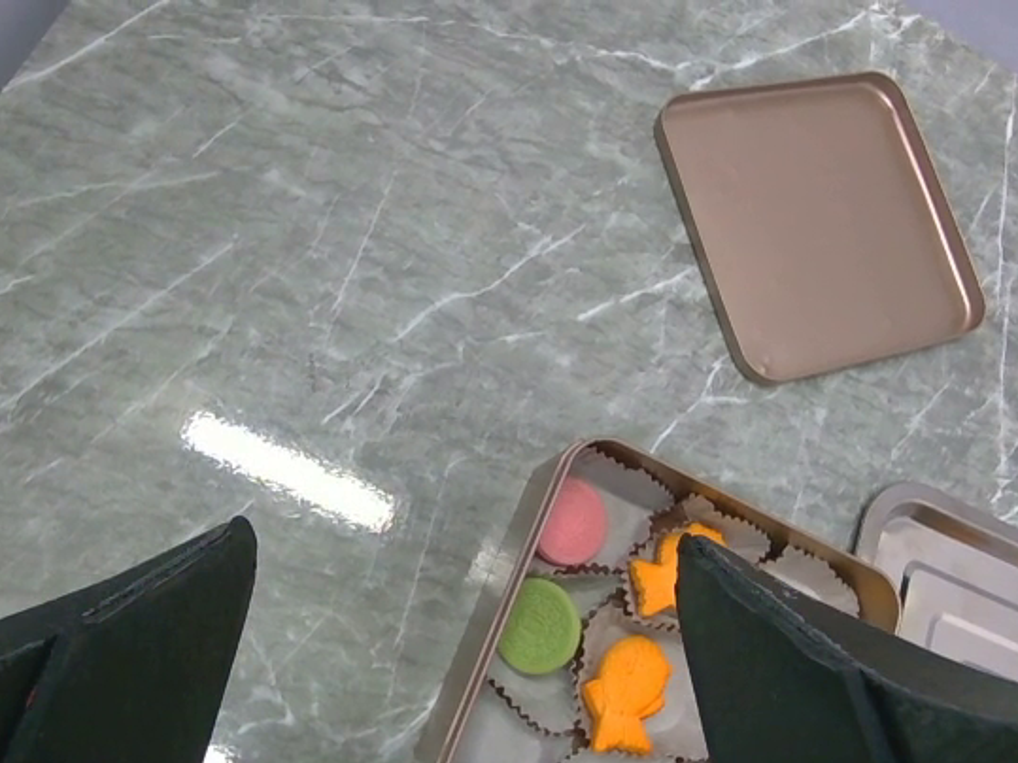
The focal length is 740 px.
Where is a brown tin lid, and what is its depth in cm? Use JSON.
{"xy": [831, 255], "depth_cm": 45.6}
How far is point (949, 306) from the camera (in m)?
0.469
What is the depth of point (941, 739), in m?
0.062
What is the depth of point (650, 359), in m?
0.413
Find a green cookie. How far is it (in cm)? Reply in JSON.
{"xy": [542, 631], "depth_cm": 34.2}
